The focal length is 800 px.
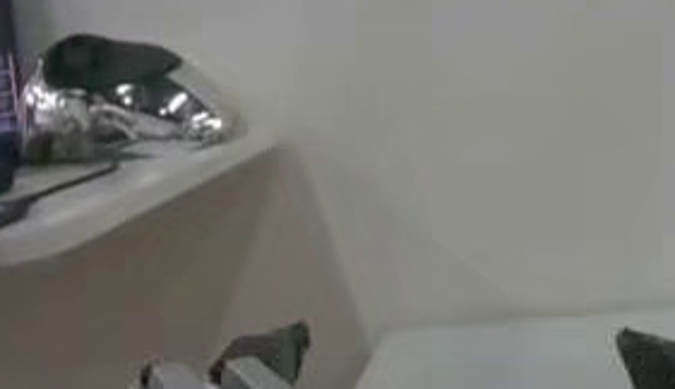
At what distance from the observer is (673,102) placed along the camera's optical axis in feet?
2.125

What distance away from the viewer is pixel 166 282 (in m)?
0.850

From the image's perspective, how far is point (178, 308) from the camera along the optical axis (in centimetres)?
85.0

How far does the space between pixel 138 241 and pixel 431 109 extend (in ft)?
1.117

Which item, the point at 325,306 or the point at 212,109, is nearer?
the point at 212,109

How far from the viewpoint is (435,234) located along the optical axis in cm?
74.2

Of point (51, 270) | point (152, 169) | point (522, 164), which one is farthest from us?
point (51, 270)

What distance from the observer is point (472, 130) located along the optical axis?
71.3cm

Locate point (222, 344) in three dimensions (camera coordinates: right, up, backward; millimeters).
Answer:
(-115, -152, -840)

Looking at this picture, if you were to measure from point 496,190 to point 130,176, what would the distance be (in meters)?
0.316

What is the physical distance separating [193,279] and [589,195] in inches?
16.08

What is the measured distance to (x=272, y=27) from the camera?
76.2cm

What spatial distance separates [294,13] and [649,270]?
40.3 cm

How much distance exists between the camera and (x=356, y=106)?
74.7 centimetres

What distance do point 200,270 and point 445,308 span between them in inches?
10.10

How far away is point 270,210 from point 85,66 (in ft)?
0.708

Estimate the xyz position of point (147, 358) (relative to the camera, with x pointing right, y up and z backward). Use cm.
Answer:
(-19.7, -17.2, -87.2)

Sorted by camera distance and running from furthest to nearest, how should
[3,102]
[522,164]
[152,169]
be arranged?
1. [3,102]
2. [522,164]
3. [152,169]

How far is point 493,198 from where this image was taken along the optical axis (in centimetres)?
71.7

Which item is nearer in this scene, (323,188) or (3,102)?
(323,188)

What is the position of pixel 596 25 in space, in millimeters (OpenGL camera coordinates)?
(224, 146, -658)

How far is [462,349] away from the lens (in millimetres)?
677

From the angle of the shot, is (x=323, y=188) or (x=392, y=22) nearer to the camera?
(x=392, y=22)
